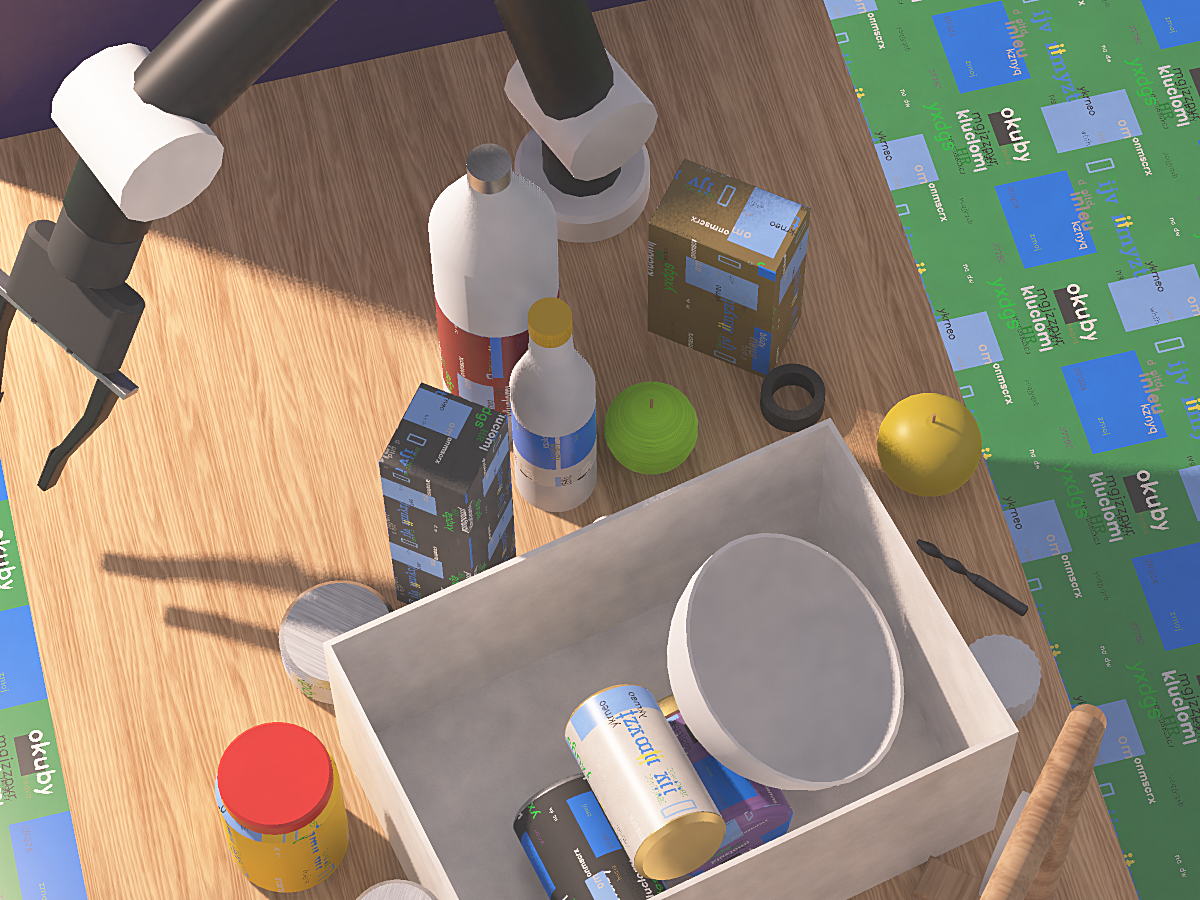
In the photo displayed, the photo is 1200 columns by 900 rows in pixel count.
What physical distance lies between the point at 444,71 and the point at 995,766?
75.8 cm

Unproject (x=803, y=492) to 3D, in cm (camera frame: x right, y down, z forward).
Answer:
(14.3, 3.0, 242.8)

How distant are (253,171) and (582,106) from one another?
12.06 inches

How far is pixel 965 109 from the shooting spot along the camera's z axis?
12.105 ft

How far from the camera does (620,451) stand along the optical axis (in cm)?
249.2

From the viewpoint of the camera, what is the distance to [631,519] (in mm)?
2332

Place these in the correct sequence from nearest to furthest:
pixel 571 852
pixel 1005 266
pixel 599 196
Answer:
pixel 571 852
pixel 599 196
pixel 1005 266

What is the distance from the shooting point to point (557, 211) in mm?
2594

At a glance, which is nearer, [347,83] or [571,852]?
[571,852]

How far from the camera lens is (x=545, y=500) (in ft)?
8.200

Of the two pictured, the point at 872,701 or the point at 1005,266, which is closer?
the point at 872,701

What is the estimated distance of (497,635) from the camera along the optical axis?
2387mm

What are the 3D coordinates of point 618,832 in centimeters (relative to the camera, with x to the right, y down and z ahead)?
(1.2, 25.1, 226.2)

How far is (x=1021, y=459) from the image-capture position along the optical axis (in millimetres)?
3489

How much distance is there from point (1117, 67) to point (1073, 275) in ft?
0.881

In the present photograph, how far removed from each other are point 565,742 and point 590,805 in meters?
0.107

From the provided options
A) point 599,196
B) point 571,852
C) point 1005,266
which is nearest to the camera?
point 571,852

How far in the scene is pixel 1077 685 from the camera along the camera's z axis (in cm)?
337.1

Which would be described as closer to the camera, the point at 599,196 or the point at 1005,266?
the point at 599,196

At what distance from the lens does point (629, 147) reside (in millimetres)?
2546

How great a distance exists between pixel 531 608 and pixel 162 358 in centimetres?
38.7

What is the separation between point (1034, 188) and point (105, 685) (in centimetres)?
150.7

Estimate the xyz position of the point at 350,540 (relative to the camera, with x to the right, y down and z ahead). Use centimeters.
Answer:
(-18.1, 6.6, 250.4)
